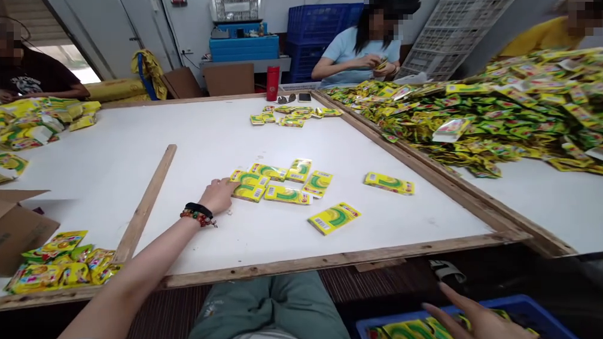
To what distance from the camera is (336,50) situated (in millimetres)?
1205

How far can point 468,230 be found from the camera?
0.551m

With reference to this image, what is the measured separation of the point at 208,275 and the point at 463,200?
2.141 feet

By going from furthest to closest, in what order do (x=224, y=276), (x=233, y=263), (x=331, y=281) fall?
(x=331, y=281), (x=233, y=263), (x=224, y=276)

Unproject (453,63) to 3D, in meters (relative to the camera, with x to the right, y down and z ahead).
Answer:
(1.842, -1.792, 3.045)

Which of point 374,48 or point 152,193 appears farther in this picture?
point 374,48

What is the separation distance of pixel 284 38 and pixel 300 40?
71.9cm

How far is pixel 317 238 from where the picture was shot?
43.4cm

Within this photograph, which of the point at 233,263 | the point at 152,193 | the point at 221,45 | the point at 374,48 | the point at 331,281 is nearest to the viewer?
the point at 233,263

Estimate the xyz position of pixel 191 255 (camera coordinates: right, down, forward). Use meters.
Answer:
(-0.221, 0.235, 0.334)

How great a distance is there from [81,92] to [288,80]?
2.249 meters

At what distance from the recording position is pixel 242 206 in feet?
1.495

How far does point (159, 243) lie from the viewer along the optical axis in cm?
26.2

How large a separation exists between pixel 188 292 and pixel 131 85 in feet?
7.383

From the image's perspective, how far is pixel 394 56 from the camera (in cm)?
139.0

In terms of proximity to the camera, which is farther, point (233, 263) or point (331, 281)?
point (331, 281)

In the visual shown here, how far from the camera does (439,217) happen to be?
0.563m

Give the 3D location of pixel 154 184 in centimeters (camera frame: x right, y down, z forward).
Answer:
(-41.7, 5.8, 44.5)

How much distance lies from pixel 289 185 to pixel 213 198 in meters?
0.224

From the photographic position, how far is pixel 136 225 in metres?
0.342

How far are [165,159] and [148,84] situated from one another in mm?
1817

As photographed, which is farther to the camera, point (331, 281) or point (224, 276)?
point (331, 281)

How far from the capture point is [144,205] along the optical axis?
38.4 centimetres
